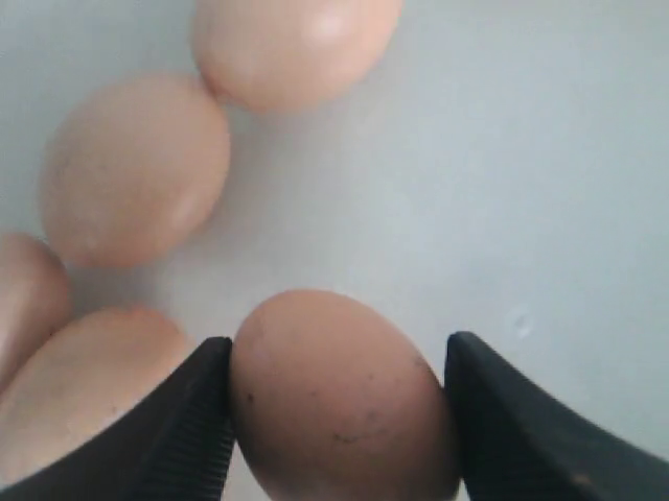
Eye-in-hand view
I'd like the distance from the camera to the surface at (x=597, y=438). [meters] 0.07
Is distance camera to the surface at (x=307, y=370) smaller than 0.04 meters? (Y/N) N
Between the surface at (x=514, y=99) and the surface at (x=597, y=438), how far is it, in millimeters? 113
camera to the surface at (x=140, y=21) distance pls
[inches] 7
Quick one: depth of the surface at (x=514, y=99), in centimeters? 16
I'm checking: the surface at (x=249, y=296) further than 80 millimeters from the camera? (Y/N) Y
